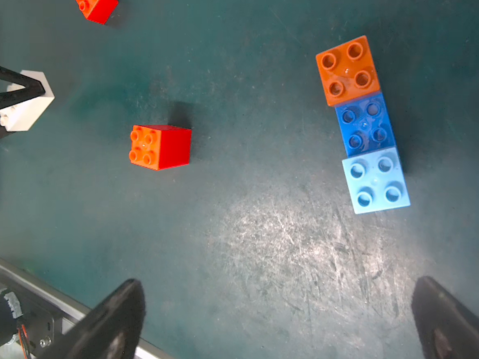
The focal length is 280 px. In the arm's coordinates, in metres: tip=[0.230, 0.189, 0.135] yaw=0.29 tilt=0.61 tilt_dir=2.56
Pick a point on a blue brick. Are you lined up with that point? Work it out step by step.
Blue brick: at (373, 171)
Going straight down, the gripper lands at: (338, 212)
Offset right in the picture ≈ 0.028 m
Offset up in the picture ≈ 0.034 m
Picture right, in the arm's axes = (cos(yaw), sin(yaw)) = (cos(0.29), sin(0.29)) = (0.958, 0.286)
Picture up, in the arm's axes = (-sin(yaw), cos(yaw)) = (-0.286, 0.958)
Move = offset right · picture right + offset up · picture up = 0.028 · (0.958, 0.286) + 0.034 · (-0.286, 0.958) = (0.017, 0.041) m
New position = tip + move = (0.230, 0.189) + (0.017, 0.041) = (0.247, 0.230) m
Distance to move = √(0.017² + 0.041²) = 0.044 m
Lined up (within 0.02 m)? 0.044 ≥ 0.02, so no
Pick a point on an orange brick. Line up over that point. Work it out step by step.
Orange brick: at (346, 67)
Going straight down, the gripper lands at: (338, 212)
Offset right in the picture ≈ 0.012 m
Offset up in the picture ≈ 0.092 m
Picture right, in the arm's axes = (cos(yaw), sin(yaw)) = (cos(0.29), sin(0.29)) = (0.958, 0.286)
Picture up, in the arm's axes = (-sin(yaw), cos(yaw)) = (-0.286, 0.958)
Move = offset right · picture right + offset up · picture up = 0.012 · (0.958, 0.286) + 0.092 · (-0.286, 0.958) = (-0.015, 0.092) m
New position = tip + move = (0.230, 0.189) + (-0.015, 0.092) = (0.215, 0.281) m
Distance to move = √((-0.015)² + 0.092²) = 0.093 m
Lined up already (within 0.02 m)? 0.093 ≥ 0.02, so no
